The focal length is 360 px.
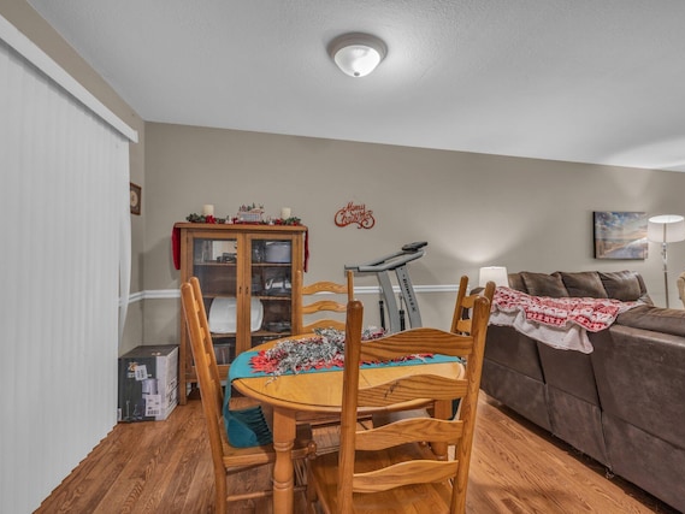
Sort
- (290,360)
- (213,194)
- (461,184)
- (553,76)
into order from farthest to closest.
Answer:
(461,184) > (213,194) > (553,76) > (290,360)

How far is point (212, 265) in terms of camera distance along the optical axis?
3.05 metres

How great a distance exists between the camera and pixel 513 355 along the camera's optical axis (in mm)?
2451

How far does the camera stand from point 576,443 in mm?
1993

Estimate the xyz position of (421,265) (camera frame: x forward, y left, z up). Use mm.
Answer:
(3894, -866, -90)

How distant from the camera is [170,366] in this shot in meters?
2.71

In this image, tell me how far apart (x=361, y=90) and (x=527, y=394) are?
2.39 metres

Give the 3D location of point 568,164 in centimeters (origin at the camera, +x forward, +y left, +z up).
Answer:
(437, -280, 115)

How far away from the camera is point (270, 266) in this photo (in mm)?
3129

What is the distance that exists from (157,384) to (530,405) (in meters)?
2.56

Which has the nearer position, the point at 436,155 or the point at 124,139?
the point at 124,139

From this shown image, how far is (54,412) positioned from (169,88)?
2149 millimetres

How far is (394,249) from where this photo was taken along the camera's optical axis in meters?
3.83

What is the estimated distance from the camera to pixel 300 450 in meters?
1.36

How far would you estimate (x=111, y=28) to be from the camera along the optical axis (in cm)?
196

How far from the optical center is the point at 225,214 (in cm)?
340

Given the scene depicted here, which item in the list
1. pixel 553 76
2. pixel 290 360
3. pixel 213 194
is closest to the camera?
pixel 290 360

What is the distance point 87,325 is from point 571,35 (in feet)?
10.4

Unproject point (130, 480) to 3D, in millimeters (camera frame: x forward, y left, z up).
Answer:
(1888, 1083, -1147)

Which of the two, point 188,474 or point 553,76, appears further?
point 553,76

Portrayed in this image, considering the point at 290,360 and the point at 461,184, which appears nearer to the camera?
the point at 290,360

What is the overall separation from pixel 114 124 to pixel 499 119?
292cm

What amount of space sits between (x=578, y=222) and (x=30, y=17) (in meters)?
5.21
